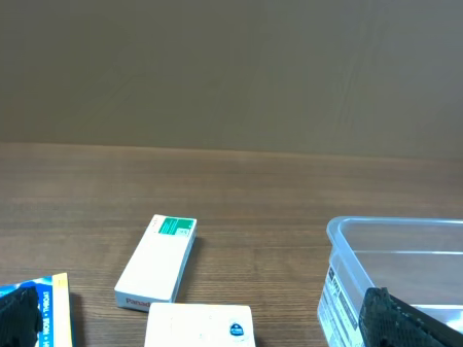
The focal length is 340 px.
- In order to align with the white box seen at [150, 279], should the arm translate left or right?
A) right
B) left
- B
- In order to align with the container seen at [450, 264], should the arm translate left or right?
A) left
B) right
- B
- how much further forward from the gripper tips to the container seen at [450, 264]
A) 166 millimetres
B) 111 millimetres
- A
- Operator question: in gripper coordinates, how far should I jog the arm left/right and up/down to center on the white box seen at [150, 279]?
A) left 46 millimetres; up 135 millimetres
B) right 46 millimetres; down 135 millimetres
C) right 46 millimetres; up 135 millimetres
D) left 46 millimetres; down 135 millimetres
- D
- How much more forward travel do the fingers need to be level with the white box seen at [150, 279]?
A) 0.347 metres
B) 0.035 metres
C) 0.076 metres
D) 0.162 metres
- D
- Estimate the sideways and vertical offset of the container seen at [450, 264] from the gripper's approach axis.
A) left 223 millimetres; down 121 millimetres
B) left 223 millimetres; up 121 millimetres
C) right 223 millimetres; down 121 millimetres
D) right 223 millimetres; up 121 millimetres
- C
